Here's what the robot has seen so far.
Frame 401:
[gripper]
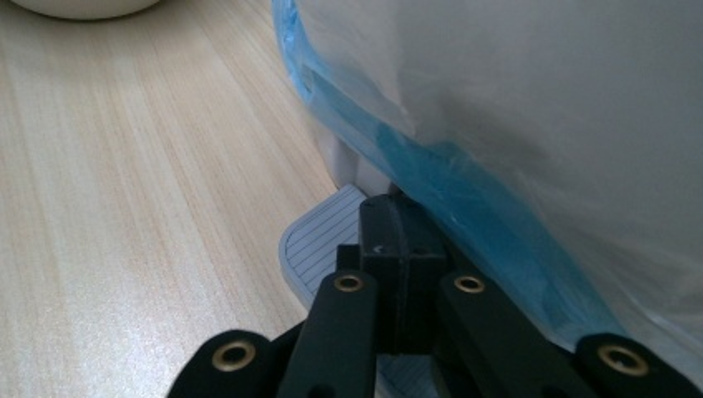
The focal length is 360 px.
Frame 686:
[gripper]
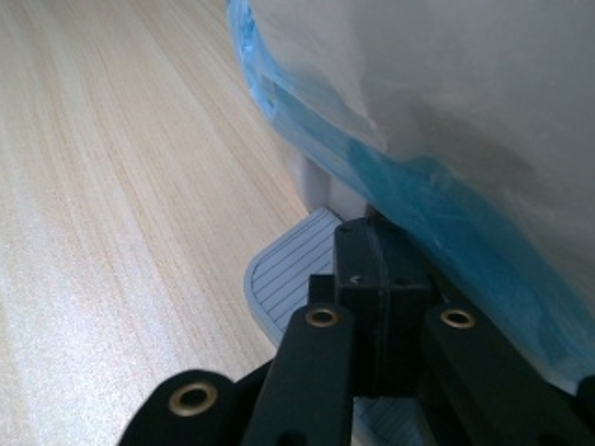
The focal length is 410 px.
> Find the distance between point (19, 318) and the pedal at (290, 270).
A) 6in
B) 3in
B
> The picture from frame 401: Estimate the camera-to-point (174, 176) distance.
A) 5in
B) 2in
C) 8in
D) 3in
A
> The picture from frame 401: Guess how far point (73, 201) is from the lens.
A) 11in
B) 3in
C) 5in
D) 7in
C
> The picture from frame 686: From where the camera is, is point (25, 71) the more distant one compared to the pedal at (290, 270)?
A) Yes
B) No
A
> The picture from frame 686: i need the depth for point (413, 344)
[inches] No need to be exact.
3in
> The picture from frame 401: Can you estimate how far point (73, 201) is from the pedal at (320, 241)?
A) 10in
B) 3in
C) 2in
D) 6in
B
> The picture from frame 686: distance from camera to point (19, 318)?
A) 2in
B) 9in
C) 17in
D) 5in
D
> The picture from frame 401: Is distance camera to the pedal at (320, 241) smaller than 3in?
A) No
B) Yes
A
